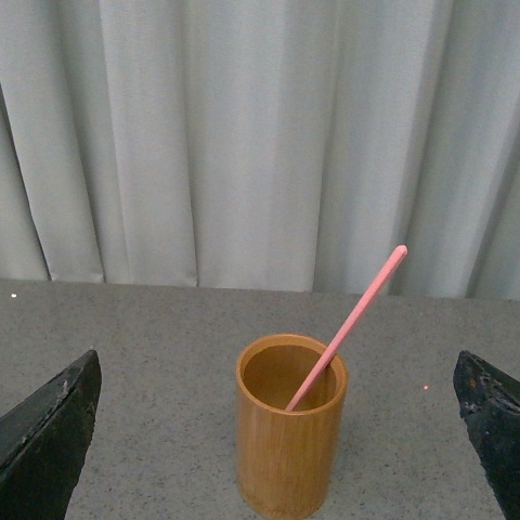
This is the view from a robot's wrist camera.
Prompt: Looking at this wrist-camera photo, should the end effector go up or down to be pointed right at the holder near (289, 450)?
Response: Move the hand down.

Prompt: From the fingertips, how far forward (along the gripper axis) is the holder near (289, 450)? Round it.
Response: Around 5 inches to go.

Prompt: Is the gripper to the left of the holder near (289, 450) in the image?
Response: yes

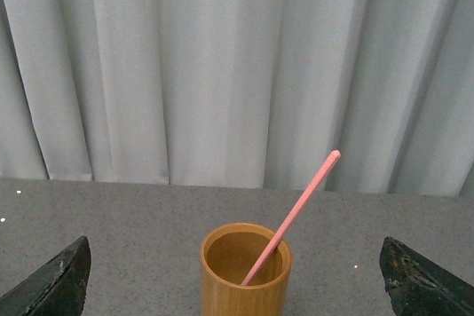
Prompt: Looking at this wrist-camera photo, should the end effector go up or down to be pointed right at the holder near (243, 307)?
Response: Move the hand down.

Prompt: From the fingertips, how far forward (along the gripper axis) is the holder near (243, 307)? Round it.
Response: Around 5 inches to go.

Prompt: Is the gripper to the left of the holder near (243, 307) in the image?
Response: yes

